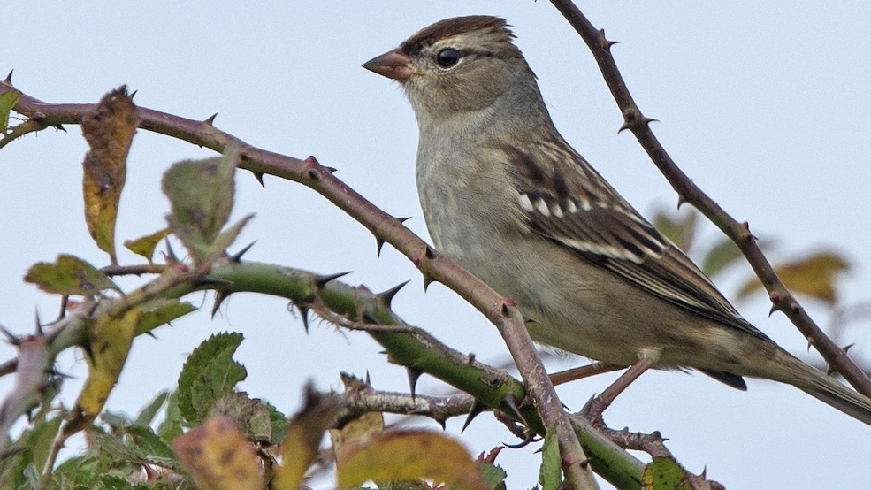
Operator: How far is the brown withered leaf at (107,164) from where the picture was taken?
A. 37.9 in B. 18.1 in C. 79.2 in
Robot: B
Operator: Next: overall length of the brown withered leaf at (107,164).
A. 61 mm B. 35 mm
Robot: B
